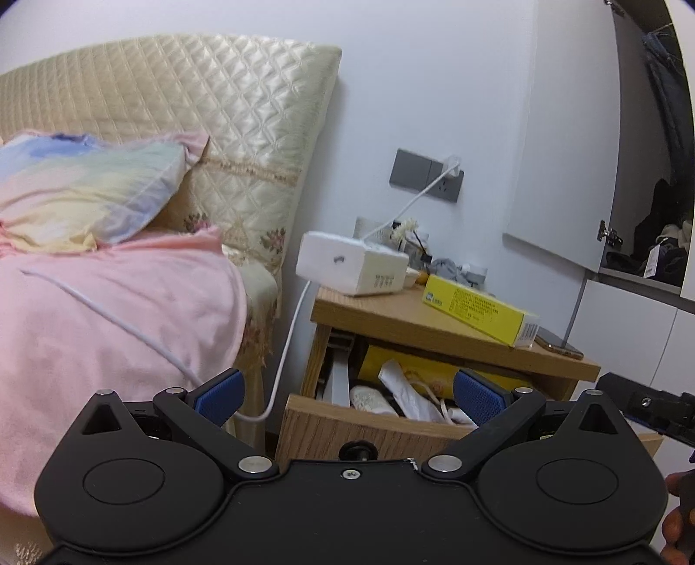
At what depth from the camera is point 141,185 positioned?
40.9cm

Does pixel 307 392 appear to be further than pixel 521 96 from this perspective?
No

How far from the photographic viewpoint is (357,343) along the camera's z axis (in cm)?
39.9

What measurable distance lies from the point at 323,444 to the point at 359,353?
228mm

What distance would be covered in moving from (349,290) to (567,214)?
719 millimetres

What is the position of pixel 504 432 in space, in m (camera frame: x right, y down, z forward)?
(0.038, 0.036, 0.070)

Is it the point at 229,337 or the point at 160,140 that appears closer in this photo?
the point at 229,337

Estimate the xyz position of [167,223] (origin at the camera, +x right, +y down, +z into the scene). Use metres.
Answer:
(-0.377, -0.136, 0.568)

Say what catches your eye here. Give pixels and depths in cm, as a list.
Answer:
- bed [130, 304]: 21.2 cm

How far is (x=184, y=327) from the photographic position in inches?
9.79

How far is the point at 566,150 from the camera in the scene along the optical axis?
0.678m

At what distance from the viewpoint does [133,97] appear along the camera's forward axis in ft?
1.663

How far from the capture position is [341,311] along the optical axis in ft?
1.013

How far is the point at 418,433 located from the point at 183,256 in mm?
324

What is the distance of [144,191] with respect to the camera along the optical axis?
41.2 centimetres

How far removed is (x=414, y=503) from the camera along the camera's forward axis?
0.048m

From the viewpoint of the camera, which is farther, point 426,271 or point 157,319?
point 426,271

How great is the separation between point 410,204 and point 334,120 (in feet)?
0.883
